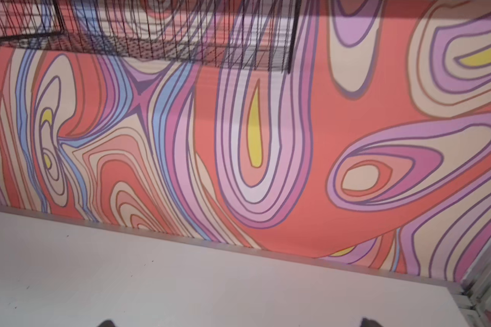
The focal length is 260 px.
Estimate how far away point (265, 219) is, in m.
0.555
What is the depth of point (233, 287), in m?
0.485
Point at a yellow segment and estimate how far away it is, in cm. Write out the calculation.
Pixel: (253, 118)
Edge pixels: (252, 97), (255, 167)
Size in pixels = sqrt((255 - 252)**2 + (167 - 97)**2) = 70 px
Actual size ~ 12.3 cm
Distance = focal length * actual size / size in pixels = 260 * 12.3 / 70 = 45.7 cm
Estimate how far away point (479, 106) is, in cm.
38.0
